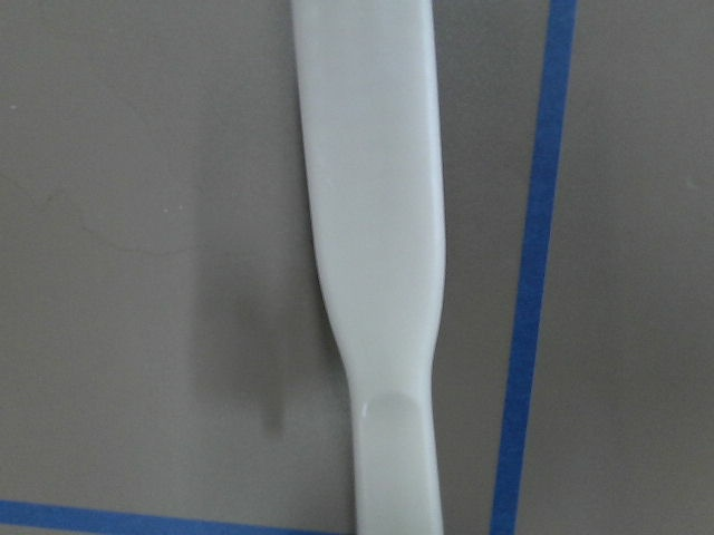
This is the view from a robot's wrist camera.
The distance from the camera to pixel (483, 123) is 20 centimeters.
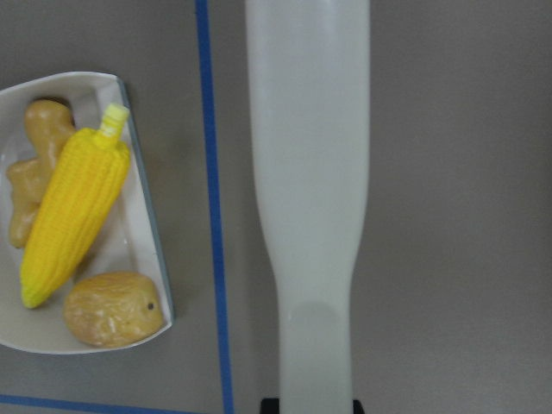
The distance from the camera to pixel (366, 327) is 33 centimeters.
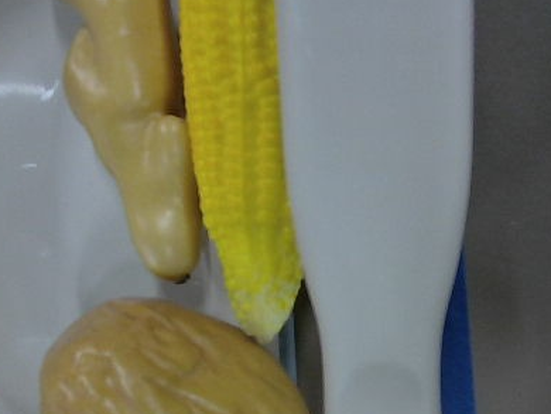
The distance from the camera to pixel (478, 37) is 18 centimeters.
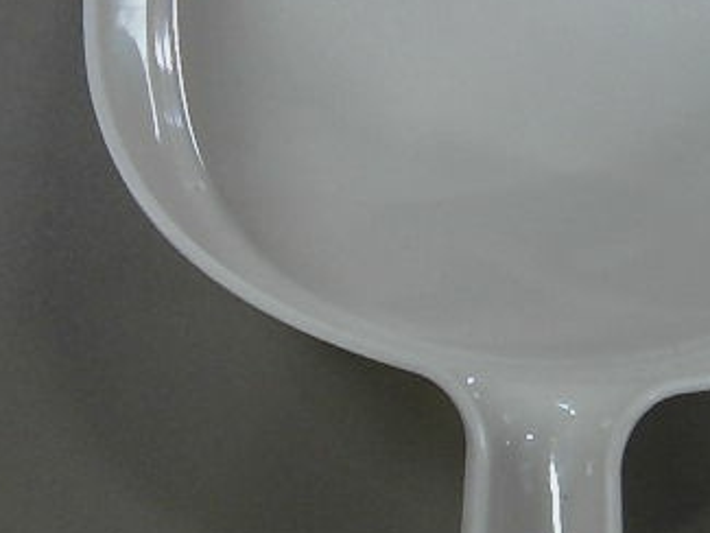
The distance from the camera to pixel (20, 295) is 31 centimeters.
